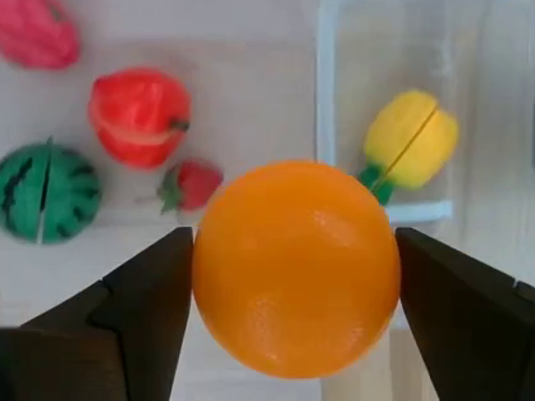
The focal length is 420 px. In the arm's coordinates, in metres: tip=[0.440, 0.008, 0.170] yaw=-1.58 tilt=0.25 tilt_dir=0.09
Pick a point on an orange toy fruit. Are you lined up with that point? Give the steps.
Orange toy fruit: pixel (296, 260)
Spot straight below the gripper: (303, 244)
Gap right in the picture: about -0.003 m
Gap up in the picture: about 0.003 m
Picture right, in the arm's axes = (cos(yaw), sin(yaw)) = (cos(-1.58), sin(-1.58)) = (-0.009, -1.000)
Picture up, in the arm's axes = (-sin(yaw), cos(yaw)) = (1.000, -0.009)
Move = gap right * picture right + gap up * picture up = -0.003 * (-0.009, -1.000) + 0.003 * (1.000, -0.009) = (0.003, 0.003) m
Goal = tip + move = (0.440, 0.008) + (0.003, 0.003) = (0.443, 0.011) m
Length of the move = sqrt(0.003^2 + 0.003^2) = 0.004 m
Lined up (within 0.02 m)? 0.004 < 0.02, so yes
